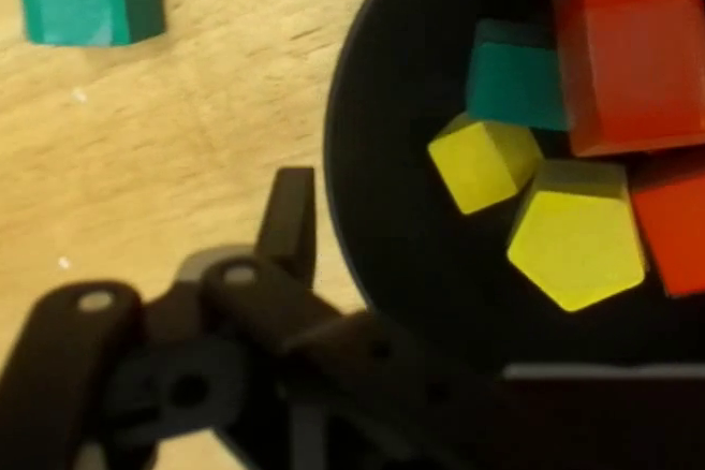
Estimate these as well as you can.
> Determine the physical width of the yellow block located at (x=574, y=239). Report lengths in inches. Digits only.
1.4
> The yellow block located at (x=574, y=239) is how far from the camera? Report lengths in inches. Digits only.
9.0
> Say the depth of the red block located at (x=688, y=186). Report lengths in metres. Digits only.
0.227
